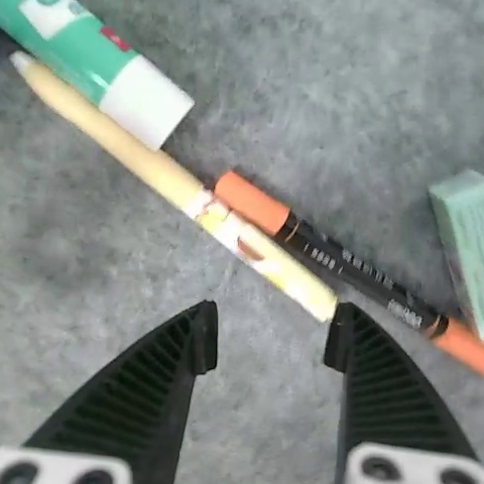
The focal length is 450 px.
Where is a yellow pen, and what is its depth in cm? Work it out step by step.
Location: (161, 173)
Edge pixels: (163, 197), (185, 169)
Span in pixels = sqrt((185 - 163)**2 + (197 - 169)**2) = 36 px
Real span ~ 1.2 cm
Distance = focal length * real span / span in pixels = 450 * 1.2 / 36 = 15.0 cm
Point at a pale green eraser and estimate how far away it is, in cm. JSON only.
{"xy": [464, 201], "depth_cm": 15.8}
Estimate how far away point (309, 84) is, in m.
0.155
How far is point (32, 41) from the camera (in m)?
0.134
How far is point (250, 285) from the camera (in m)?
0.177
